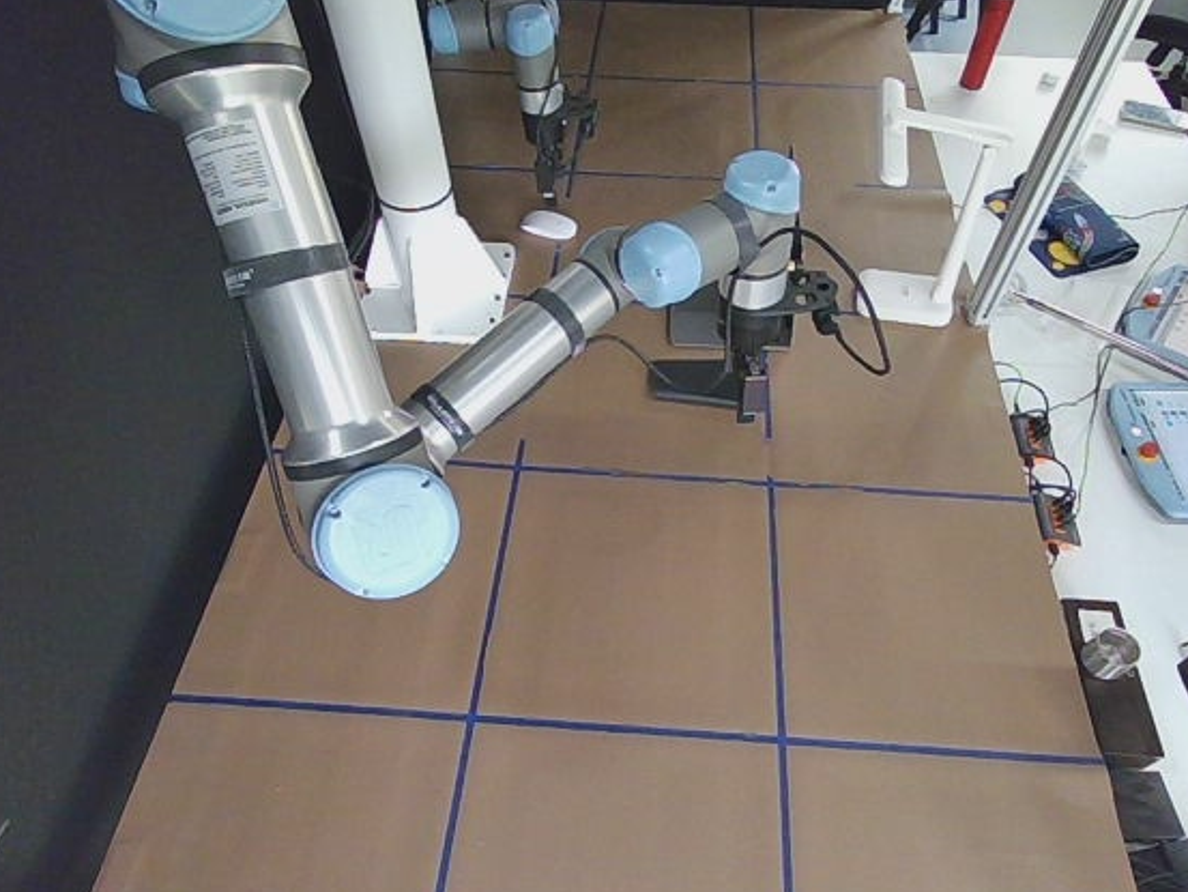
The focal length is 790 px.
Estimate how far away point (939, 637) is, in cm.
109.0
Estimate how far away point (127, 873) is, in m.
0.919
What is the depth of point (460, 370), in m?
0.816
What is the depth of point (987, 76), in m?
2.104
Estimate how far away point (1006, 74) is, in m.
2.154
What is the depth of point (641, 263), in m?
0.758
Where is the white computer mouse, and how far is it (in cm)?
(544, 222), 158.0 cm
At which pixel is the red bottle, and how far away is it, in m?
(991, 26), 2.004 m
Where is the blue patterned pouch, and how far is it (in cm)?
(1077, 231), 172.2 cm
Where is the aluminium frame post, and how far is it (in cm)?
(980, 308), 141.2 cm
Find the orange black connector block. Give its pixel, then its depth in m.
(1051, 482), 1.362 m
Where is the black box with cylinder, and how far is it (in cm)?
(1107, 652), 108.5 cm
